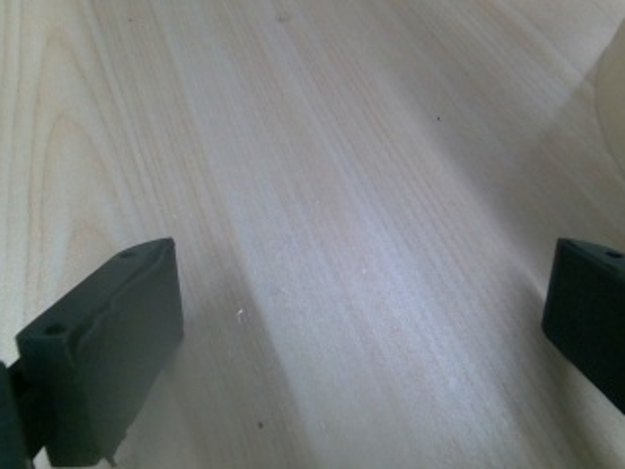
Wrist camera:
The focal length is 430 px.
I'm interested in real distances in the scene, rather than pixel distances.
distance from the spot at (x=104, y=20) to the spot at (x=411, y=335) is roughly 154 millimeters
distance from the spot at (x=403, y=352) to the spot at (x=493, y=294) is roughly 27 millimeters
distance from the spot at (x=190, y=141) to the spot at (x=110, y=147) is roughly 24 millimeters
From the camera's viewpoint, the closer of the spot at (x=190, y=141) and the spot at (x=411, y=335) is the spot at (x=411, y=335).
